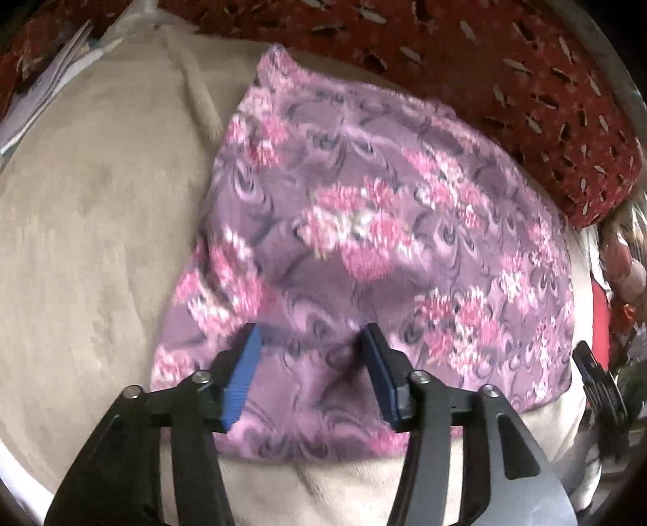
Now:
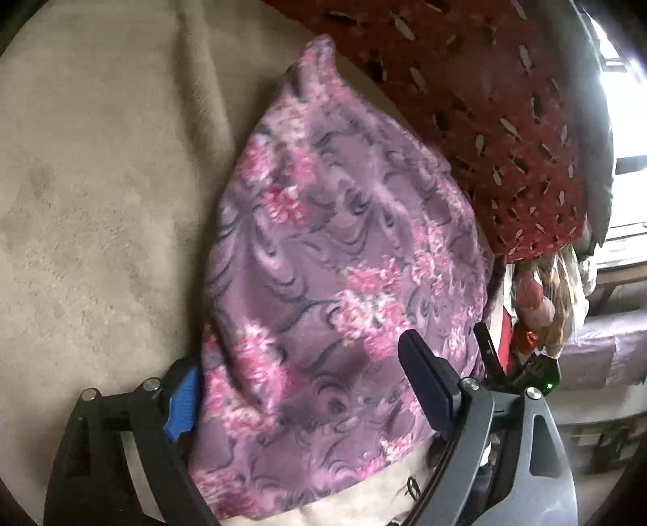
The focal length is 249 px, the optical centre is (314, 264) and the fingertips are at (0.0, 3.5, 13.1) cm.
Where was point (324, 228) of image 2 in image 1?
[298, 166]
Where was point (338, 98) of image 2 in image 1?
[304, 82]
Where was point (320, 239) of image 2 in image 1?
[294, 174]
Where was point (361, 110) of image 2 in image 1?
[328, 84]
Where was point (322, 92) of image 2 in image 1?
[288, 82]
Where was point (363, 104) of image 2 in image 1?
[333, 80]
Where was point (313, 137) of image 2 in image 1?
[283, 109]
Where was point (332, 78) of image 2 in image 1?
[296, 71]
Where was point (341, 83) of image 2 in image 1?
[306, 72]
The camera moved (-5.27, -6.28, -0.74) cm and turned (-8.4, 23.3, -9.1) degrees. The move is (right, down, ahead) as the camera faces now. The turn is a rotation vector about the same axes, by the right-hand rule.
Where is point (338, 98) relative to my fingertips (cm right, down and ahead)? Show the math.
In image 1: (304, 82)
Lens distortion: noticeable, but triangulation still works here
With the camera's turn undone = (304, 82) rotated by (8.4, -23.3, 9.1) degrees = (227, -10)
Disparity in x = 227 - 338 = -111 px
Pixels from centre = 227 - 314 = -87 px
Depth = (focal length × move right - pixels from centre × move ahead) / disparity = (249 × (-5.27) - (-87) × (-0.74)) / (-111) = (-1312.23 - 64.38) / (-111) = -1376.61 / (-111) = 12.4 cm
Right of the camera ≈ 1.4 cm
Down from the camera ≈ -9.9 cm
Offset = (right, down, depth) - fingertips = (1.4, -9.9, 12.4) - (0.0, 3.5, 13.1) = (1.4, -13.4, -0.7) cm
Would the fingertips close on that exact spot? no
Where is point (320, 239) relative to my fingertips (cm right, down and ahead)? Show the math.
In image 1: (294, 174)
Lens distortion: small
With the camera's turn undone = (294, 174) rotated by (8.4, -23.3, 9.1) degrees = (199, 104)
Disparity in y = 104 - 239 = -135 px
Pixels from centre = 104 - 264 = -160 px
Depth = (focal length × move down - pixels from centre × move ahead) / disparity = (249 × (-6.28) - (-160) × (-0.74)) / (-135) = (-1563.72 - 118.4) / (-135) = -1682.12 / (-135) = 12.5 cm
Right of the camera = (x - centre x) × depth / focal length = (320 - 314) × 12.5 / 249 = 0.3 cm
Down from the camera = (y - centre y) × depth / focal length = (239 - 264) × 12.5 / 249 = -1.3 cm
Offset = (right, down, depth) - fingertips = (0.3, -1.3, 12.5) - (0.0, 3.5, 13.1) = (0.3, -4.8, -0.6) cm
Would the fingertips close on that exact spot? no
